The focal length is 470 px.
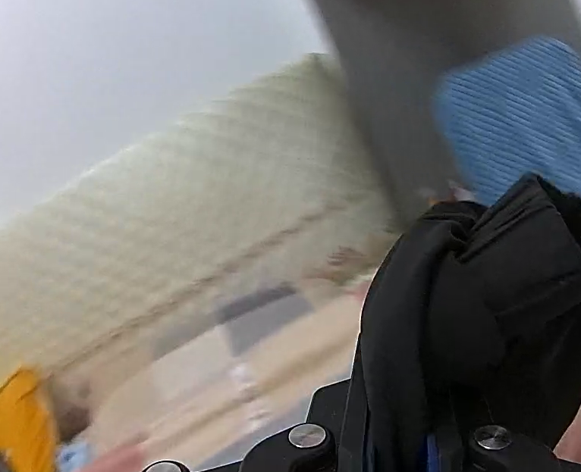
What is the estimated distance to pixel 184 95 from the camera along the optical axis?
1.075 meters

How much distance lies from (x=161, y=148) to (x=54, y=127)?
1.019ft

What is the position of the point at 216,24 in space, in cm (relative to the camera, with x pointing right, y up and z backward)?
(-20.3, 51.4, -106.3)

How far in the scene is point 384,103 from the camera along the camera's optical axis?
1092 millimetres

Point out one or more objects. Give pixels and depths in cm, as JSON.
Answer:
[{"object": "bunched black sleeve cuff", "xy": [497, 289], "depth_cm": 7.7}, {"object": "blue towel", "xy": [542, 129], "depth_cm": 72.0}]

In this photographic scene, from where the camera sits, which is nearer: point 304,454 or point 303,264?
point 304,454

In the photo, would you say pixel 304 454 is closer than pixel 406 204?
Yes

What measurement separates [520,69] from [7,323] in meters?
1.258

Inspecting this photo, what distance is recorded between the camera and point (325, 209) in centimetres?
108.4

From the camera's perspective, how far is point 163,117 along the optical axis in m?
1.073

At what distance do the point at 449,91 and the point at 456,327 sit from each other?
0.695 metres

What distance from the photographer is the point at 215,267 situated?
3.459 ft

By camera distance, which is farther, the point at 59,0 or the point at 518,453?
the point at 59,0

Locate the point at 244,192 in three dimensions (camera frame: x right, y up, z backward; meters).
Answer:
(-0.105, 0.098, -1.048)

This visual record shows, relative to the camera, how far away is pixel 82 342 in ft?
3.372

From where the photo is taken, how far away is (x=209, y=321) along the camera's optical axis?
97.4 centimetres

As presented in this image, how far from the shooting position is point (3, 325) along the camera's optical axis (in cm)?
99.3

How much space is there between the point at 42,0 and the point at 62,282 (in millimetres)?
705
